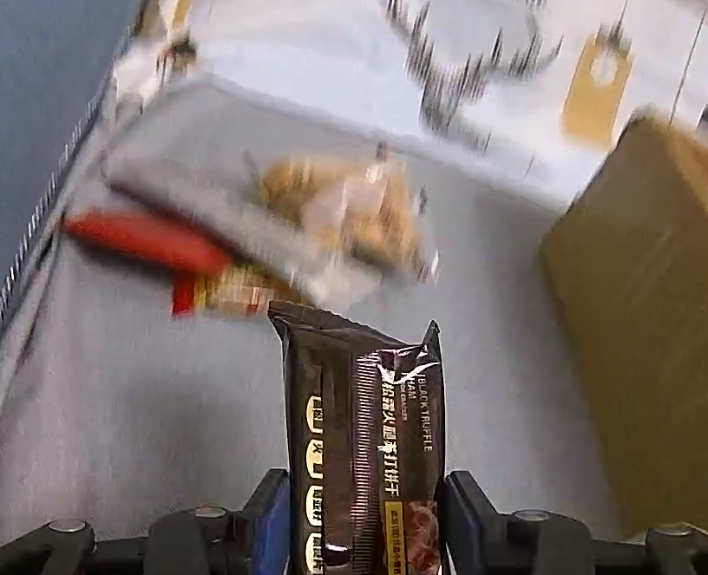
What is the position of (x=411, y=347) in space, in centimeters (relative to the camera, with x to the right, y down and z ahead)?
(1.5, 1.6, 17.0)

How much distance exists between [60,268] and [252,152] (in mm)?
167

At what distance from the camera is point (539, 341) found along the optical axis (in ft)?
1.221

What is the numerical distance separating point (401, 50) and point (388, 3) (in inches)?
1.81

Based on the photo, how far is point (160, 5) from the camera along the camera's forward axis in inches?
15.69

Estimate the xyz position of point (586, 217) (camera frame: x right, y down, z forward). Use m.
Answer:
(0.150, -0.047, 0.400)

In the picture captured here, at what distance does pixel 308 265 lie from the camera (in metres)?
0.296

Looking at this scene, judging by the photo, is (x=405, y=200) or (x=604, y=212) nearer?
(x=405, y=200)

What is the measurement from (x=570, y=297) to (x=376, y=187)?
0.151 metres

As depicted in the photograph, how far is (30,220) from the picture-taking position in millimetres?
235

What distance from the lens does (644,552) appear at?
0.281 ft

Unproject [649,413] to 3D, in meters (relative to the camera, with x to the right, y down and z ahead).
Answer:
(0.150, 0.063, 0.300)

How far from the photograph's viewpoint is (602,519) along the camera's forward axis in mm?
291

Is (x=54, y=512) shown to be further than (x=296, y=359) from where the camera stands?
Yes

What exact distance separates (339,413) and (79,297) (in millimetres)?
160

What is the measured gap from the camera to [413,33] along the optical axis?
552mm

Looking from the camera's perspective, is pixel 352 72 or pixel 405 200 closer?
pixel 405 200

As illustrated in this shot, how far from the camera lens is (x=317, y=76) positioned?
0.504 metres

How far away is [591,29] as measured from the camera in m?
0.569

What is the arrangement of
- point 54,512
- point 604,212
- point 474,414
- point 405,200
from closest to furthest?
point 54,512
point 474,414
point 405,200
point 604,212

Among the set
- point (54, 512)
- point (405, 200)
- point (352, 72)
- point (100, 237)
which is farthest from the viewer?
point (352, 72)

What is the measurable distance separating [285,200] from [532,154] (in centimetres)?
31.0

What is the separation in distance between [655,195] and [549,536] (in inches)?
11.77
